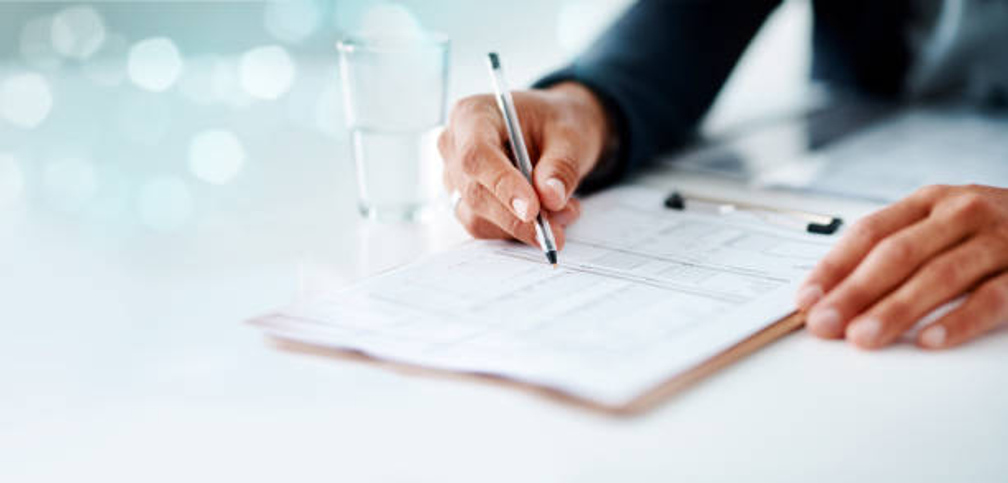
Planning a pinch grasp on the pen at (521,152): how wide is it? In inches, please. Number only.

0.3

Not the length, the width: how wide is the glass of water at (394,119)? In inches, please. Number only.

2.5

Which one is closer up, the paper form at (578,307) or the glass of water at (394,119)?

paper form

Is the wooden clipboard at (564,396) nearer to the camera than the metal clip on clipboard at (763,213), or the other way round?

wooden clipboard

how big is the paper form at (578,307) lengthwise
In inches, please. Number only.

11.6

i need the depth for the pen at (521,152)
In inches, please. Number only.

33.3

